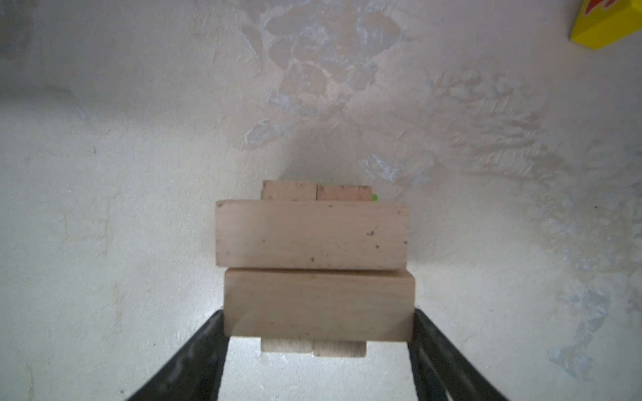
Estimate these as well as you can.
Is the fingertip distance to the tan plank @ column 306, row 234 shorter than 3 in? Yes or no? Yes
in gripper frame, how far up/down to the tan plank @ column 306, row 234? 1.4 in up
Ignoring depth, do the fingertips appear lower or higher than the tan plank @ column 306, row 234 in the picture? Lower
